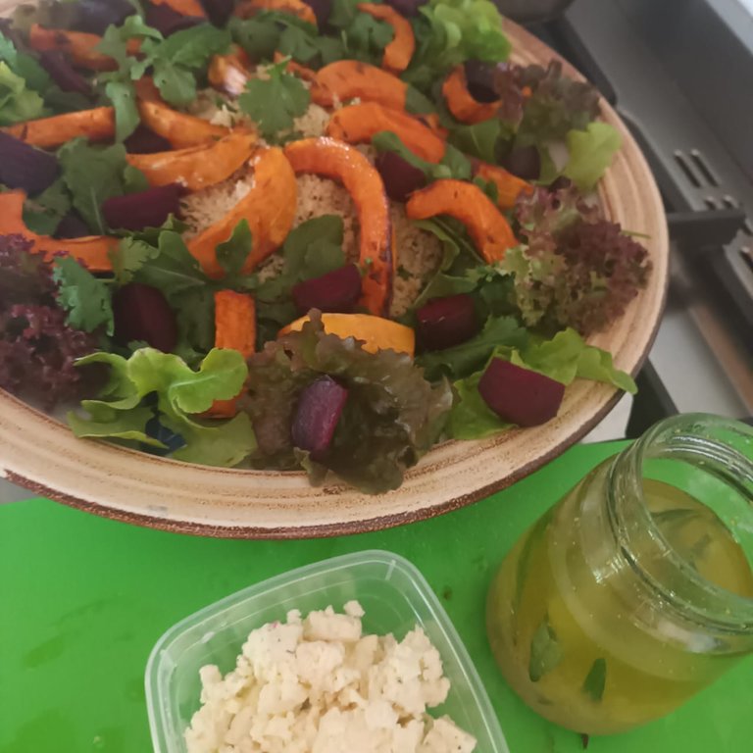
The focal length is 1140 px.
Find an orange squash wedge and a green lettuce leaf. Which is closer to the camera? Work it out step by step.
Orange squash wedge: at (366, 208), depth ≈ 56.0 cm
Green lettuce leaf: at (368, 412), depth ≈ 48.3 cm
Depths: 48.3 < 56.0
Closer: green lettuce leaf
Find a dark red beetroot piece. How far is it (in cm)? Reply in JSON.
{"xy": [318, 416], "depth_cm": 46.7}
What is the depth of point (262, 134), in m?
0.584
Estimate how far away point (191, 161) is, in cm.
56.5
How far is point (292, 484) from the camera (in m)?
0.470
